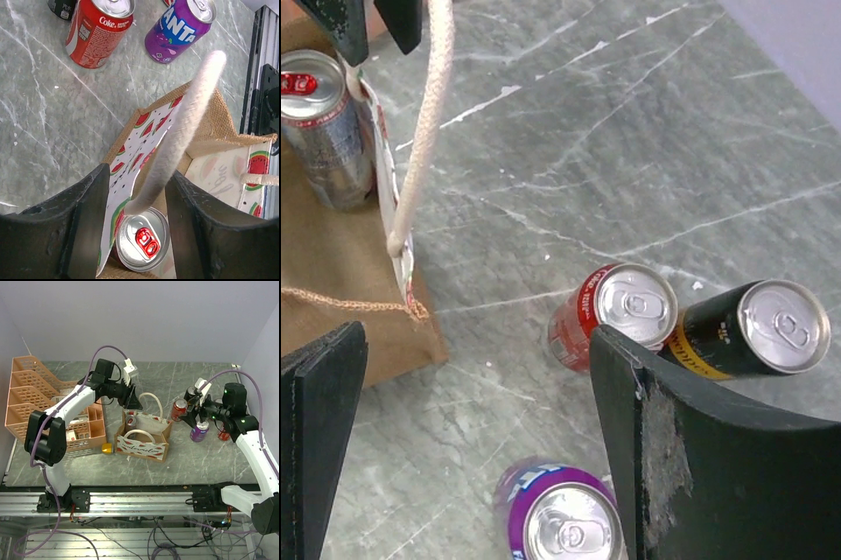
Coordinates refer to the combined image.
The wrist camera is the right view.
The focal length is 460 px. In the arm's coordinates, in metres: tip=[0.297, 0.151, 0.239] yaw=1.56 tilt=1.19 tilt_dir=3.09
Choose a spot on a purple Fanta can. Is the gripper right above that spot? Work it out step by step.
Purple Fanta can: pixel (562, 525)
Where the gripper would land: (462, 384)
Gap right in the picture ≈ 0.052 m
Gap up in the picture ≈ -0.082 m
Picture right, in the arm's axes = (cos(yaw), sin(yaw)) = (cos(1.56), sin(1.56)) = (0.011, 1.000)
Picture up, in the arm's axes = (-sin(yaw), cos(yaw)) = (-1.000, 0.011)
Move = gap right × picture right + gap up × picture up = 0.052 × (0.011, 1.000) + (-0.082) × (-1.000, 0.011) = (0.083, 0.051) m
Goal = tip + move = (0.297, 0.151) + (0.083, 0.051) = (0.380, 0.202) m
Length of the move = √(0.083² + 0.051²) = 0.097 m
Lined up (within 0.02 m)? 0.097 ≥ 0.02, so no
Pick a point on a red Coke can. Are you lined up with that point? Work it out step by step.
Red Coke can: pixel (621, 309)
Where the gripper would land: (462, 384)
Gap right in the picture ≈ 0.093 m
Gap up in the picture ≈ 0.036 m
Picture right, in the arm's axes = (cos(yaw), sin(yaw)) = (cos(1.56), sin(1.56)) = (0.011, 1.000)
Picture up, in the arm's axes = (-sin(yaw), cos(yaw)) = (-1.000, 0.011)
Move = gap right × picture right + gap up × picture up = 0.093 × (0.011, 1.000) + 0.036 × (-1.000, 0.011) = (-0.035, 0.093) m
Goal = tip + move = (0.297, 0.151) + (-0.035, 0.093) = (0.262, 0.244) m
Length of the move = √((-0.035)² + 0.093²) = 0.099 m
Lined up (within 0.02 m)? 0.099 ≥ 0.02, so no
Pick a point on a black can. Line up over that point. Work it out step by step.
Black can: pixel (753, 334)
Where the gripper would land: (462, 384)
Gap right in the picture ≈ 0.157 m
Gap up in the picture ≈ 0.017 m
Picture right, in the arm's axes = (cos(yaw), sin(yaw)) = (cos(1.56), sin(1.56)) = (0.011, 1.000)
Picture up, in the arm's axes = (-sin(yaw), cos(yaw)) = (-1.000, 0.011)
Move = gap right × picture right + gap up × picture up = 0.157 × (0.011, 1.000) + 0.017 × (-1.000, 0.011) = (-0.015, 0.157) m
Goal = tip + move = (0.297, 0.151) + (-0.015, 0.157) = (0.282, 0.308) m
Length of the move = √((-0.015)² + 0.157²) = 0.158 m
Lined up before the move (within 0.02 m)? 0.158 ≥ 0.02, so no
